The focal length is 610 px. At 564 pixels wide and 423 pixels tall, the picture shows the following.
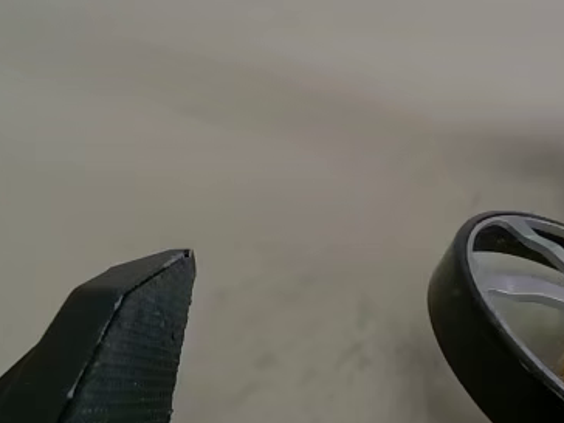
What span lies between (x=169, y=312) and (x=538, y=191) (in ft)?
0.607

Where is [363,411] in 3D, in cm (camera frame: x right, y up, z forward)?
(2.0, -4.8, 14.3)

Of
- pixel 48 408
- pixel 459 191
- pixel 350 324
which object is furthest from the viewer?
pixel 459 191

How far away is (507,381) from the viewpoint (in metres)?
0.109

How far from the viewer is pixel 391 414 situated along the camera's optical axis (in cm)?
14.2

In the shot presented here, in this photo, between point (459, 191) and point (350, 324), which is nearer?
point (350, 324)

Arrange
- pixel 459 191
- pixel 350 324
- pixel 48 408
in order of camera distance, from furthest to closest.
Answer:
pixel 459 191
pixel 350 324
pixel 48 408

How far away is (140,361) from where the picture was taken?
79 mm

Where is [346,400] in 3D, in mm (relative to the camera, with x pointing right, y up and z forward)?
(16, -46, 146)

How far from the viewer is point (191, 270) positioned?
0.105m

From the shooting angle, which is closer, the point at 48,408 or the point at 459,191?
the point at 48,408

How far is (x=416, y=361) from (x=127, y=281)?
9.7cm

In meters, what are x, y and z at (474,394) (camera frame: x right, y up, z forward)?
(0.038, -0.036, 0.115)

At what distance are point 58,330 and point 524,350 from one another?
0.081m

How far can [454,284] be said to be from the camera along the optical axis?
0.128m

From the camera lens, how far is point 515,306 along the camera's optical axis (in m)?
0.131

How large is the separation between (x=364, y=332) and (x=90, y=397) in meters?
0.110

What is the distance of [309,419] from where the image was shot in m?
0.141

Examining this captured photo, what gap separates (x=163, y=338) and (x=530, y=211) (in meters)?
0.173

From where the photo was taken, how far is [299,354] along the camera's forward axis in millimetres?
159

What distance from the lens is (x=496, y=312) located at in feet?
0.387

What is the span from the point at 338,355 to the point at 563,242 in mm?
71
